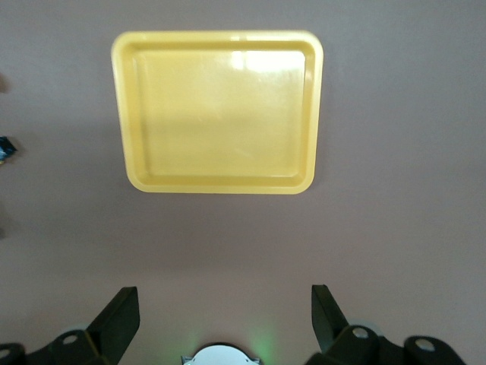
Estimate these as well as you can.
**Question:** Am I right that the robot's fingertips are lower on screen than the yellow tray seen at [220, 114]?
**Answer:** yes

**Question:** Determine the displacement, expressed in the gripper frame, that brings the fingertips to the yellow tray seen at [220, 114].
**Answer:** 3cm left, 14cm up, 37cm forward

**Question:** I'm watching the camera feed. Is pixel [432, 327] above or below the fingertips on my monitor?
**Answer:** below

